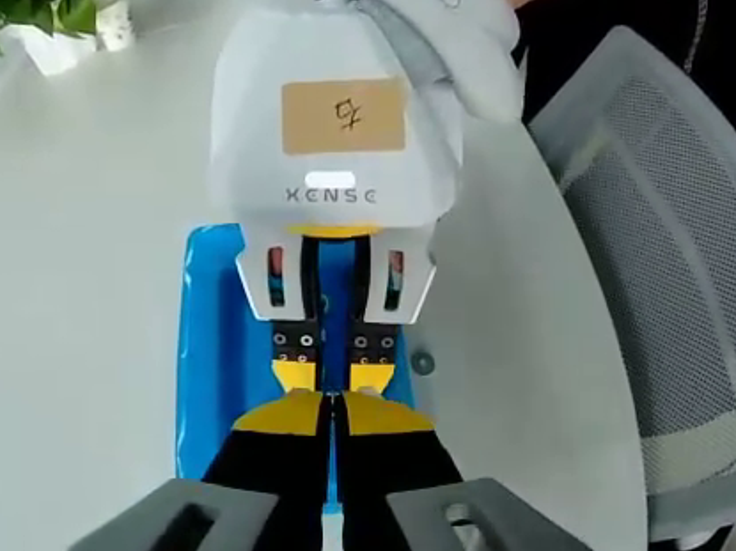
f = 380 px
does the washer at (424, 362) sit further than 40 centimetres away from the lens No.
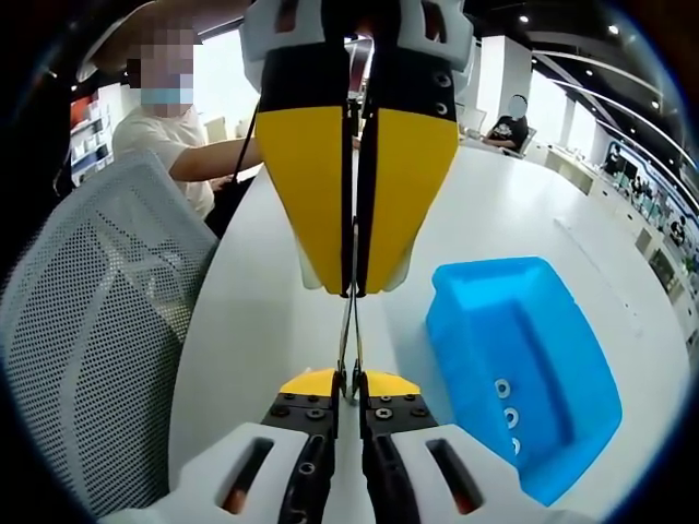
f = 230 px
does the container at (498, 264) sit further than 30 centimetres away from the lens No.
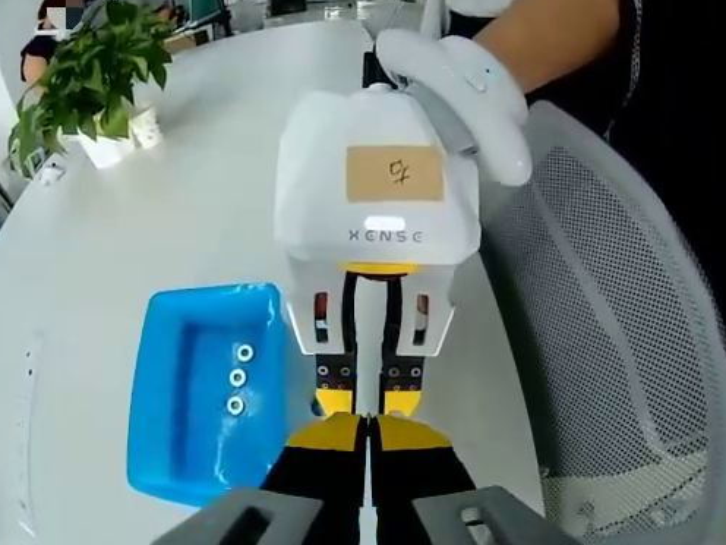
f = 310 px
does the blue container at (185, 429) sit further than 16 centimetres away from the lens Yes.
